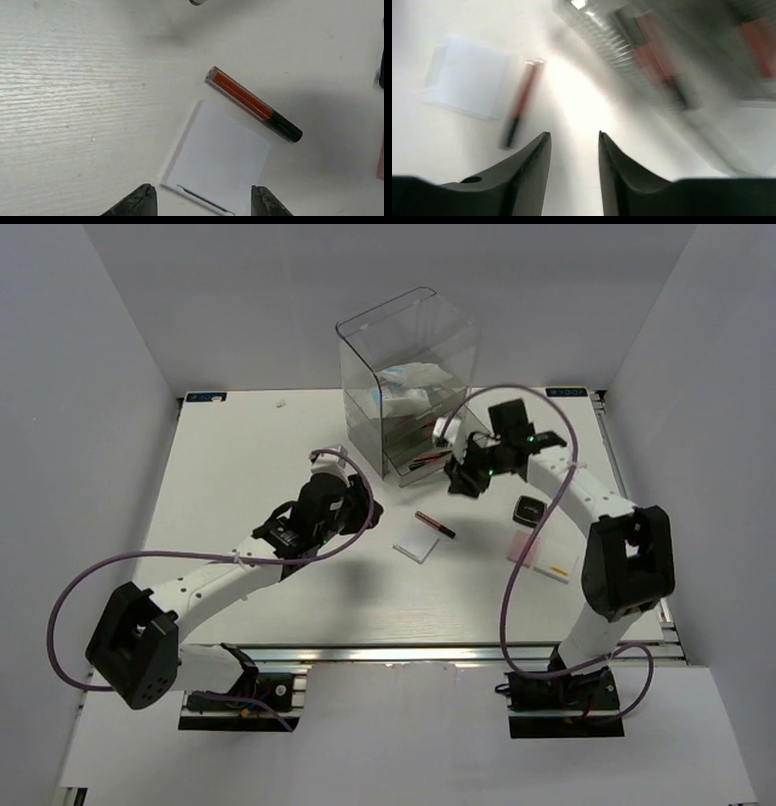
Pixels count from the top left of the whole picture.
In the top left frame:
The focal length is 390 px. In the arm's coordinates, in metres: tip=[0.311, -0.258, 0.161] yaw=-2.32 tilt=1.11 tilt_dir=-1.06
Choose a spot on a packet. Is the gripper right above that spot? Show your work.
Packet: at (217, 160)
Going straight down, the gripper lands at: (100, 197)
Offset right in the image ≈ 0.087 m
Offset up in the image ≈ 0.030 m
Image right, in the arm's axes = (cos(yaw), sin(yaw)) = (cos(-2.32), sin(-2.32)) = (-0.681, -0.732)
Image up, in the arm's axes = (-sin(yaw), cos(yaw)) = (0.732, -0.681)
Move = offset right * image right + offset up * image up = 0.087 * (-0.681, -0.732) + 0.030 * (0.732, -0.681) = (-0.037, -0.084) m
Goal = tip + move = (0.311, -0.258) + (-0.037, -0.084) = (0.274, -0.342) m
Distance to move = sqrt((-0.037)^2 + (-0.084)^2) = 0.092 m
Lined up (within 0.02 m)? 0.092 >= 0.02, so no
